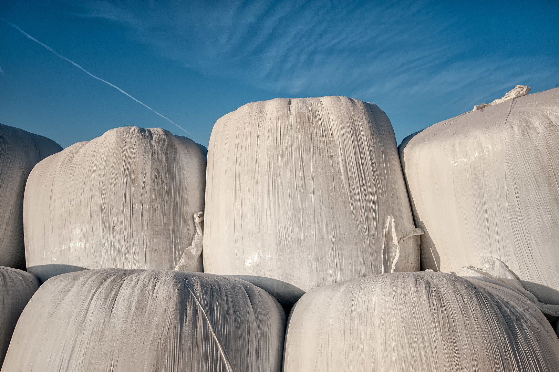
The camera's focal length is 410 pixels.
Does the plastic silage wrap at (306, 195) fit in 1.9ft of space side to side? no
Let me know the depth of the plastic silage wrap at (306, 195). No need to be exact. 8ft
